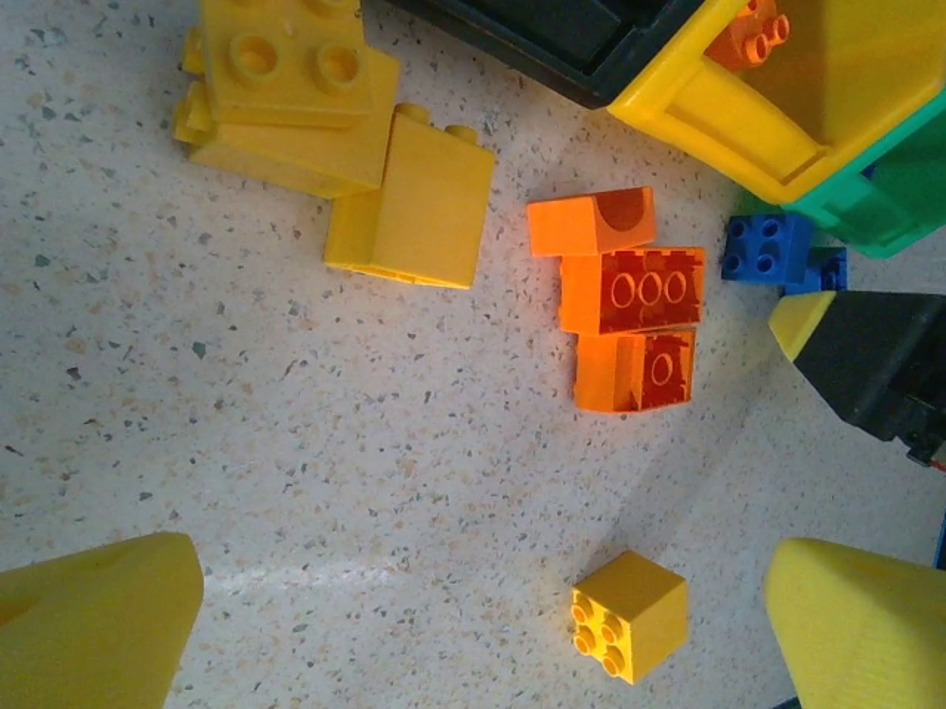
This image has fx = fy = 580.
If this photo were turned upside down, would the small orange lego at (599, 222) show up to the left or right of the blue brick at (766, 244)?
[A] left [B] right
B
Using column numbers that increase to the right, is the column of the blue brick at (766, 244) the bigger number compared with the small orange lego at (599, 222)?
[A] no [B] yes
B
